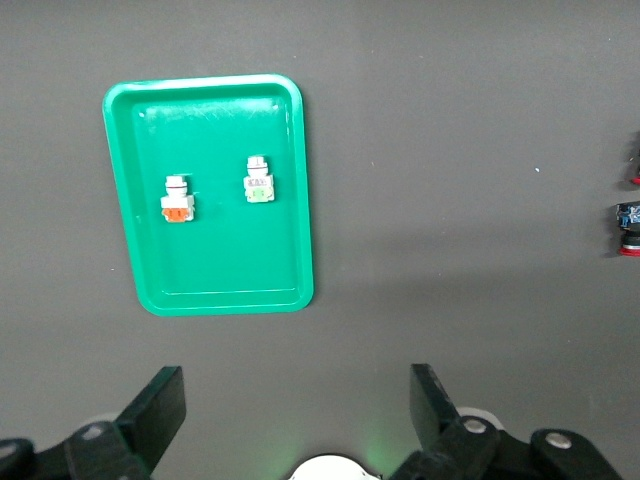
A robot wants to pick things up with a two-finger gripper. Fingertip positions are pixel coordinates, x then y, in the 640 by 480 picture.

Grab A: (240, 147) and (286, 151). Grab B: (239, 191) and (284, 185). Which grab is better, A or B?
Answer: B

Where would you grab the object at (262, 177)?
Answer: [[240, 179], [281, 177]]

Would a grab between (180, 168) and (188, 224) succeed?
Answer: Yes

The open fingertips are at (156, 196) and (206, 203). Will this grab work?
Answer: Yes

